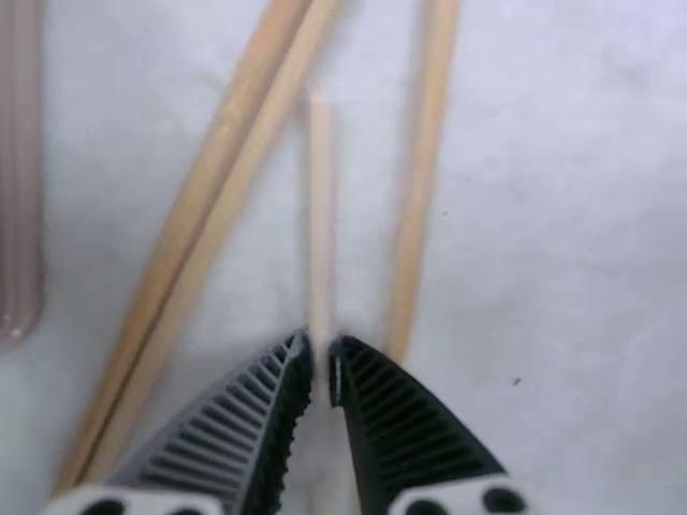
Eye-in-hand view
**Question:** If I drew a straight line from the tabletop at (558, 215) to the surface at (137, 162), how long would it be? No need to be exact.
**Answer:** 0.09 metres

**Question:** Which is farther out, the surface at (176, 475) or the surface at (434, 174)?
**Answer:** the surface at (434, 174)

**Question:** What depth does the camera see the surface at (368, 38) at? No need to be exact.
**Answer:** 0.10 metres

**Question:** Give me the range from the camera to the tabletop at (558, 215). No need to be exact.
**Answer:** 0.11 metres

